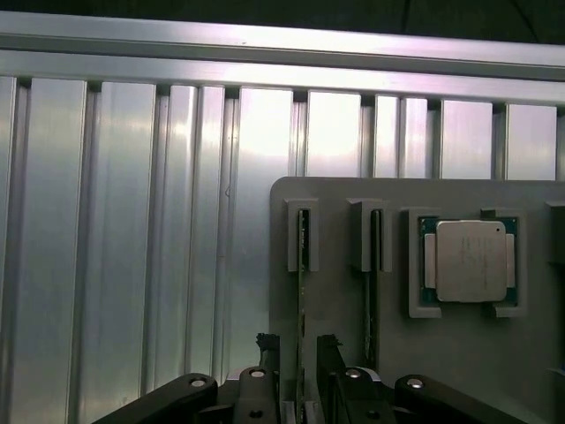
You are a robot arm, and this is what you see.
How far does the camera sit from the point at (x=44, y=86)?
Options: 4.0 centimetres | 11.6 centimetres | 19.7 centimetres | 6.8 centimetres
19.7 centimetres
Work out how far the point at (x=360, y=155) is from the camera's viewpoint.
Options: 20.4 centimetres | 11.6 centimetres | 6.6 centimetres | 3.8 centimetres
20.4 centimetres
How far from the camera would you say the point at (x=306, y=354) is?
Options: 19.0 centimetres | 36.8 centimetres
19.0 centimetres
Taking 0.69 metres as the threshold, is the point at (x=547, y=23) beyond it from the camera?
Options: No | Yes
Yes
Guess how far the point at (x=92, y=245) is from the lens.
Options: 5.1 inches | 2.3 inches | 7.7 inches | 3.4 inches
7.7 inches
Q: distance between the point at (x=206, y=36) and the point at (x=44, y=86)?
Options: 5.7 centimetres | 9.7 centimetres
9.7 centimetres
